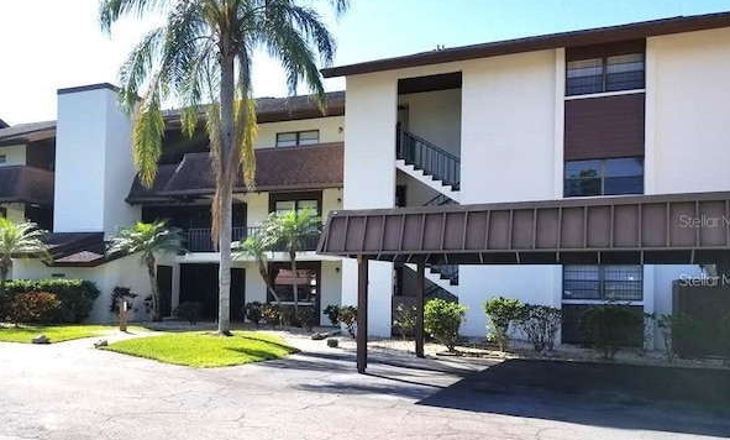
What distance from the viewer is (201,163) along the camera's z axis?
26001mm

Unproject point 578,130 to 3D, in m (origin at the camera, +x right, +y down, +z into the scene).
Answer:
(6.03, -2.53, 18.48)

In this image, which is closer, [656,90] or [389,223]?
[389,223]

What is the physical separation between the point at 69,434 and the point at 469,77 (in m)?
15.5

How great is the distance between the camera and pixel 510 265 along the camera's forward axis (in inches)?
705

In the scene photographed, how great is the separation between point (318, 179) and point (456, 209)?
11.8 meters

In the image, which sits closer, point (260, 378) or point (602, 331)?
point (260, 378)

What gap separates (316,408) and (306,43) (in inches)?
450

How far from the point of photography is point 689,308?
53.2 feet

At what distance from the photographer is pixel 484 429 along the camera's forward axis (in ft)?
28.1

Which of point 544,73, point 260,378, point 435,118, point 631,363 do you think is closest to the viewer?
point 260,378

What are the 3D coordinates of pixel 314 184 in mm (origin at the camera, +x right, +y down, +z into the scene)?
(-1841, -1279, 23652)

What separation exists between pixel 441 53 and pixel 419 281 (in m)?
7.25

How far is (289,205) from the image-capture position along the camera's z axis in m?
26.0

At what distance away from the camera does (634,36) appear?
57.8ft

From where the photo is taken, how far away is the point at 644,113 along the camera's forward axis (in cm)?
1783

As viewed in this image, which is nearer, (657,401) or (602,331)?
(657,401)

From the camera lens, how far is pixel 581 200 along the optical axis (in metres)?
11.4

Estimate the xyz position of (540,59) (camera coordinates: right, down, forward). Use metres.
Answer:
(5.12, -4.67, 19.10)

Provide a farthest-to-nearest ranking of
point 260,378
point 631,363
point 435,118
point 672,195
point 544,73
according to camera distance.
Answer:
1. point 435,118
2. point 544,73
3. point 631,363
4. point 260,378
5. point 672,195

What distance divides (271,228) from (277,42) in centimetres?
666

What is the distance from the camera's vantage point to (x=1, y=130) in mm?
33307

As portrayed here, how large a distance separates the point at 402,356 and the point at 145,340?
657 cm
